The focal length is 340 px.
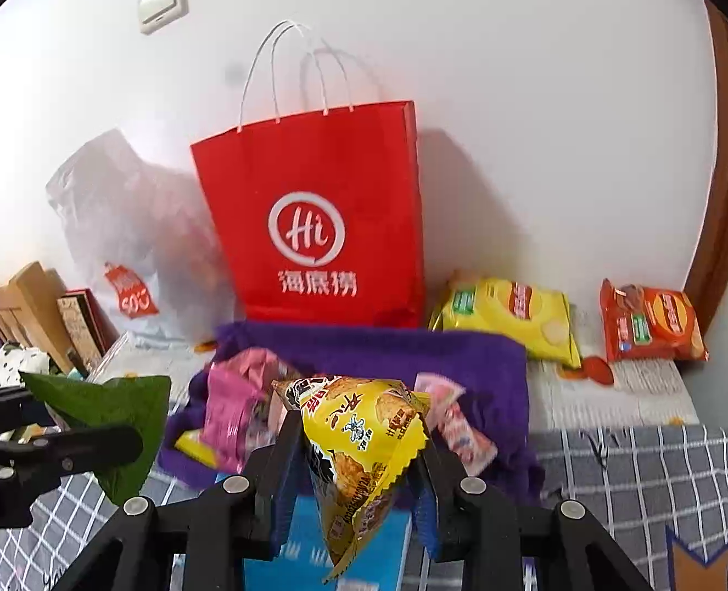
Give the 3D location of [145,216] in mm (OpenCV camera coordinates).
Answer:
(-257, -102, 336)

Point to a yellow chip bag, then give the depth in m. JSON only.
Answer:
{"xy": [508, 313], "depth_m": 0.378}

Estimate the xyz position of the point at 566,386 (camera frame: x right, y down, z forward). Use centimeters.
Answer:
(22.9, 9.5, 32.3)

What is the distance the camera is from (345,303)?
384mm

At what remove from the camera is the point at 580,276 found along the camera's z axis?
16.53 inches

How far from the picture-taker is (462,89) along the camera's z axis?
1.079 feet

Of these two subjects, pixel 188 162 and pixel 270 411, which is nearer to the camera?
pixel 270 411

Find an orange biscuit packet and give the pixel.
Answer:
[650,324]

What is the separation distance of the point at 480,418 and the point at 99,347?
0.912 meters

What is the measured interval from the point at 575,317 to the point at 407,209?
30.9cm

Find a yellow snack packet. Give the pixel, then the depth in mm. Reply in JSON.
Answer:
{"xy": [359, 445], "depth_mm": 85}

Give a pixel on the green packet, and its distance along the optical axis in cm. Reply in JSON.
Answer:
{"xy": [112, 406], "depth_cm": 11.7}

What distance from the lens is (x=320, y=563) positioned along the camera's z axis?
0.159m

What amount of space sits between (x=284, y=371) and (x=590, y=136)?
461mm

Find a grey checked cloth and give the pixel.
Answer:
[650,483]

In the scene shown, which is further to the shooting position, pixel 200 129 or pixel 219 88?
pixel 200 129

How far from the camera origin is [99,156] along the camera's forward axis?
28.1 centimetres

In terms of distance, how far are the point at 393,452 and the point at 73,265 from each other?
0.910 m

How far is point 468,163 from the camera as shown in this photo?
38.0 centimetres

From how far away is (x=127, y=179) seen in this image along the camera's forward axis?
12.44 inches

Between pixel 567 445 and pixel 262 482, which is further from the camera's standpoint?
pixel 567 445

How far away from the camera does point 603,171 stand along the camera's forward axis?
1.107 feet
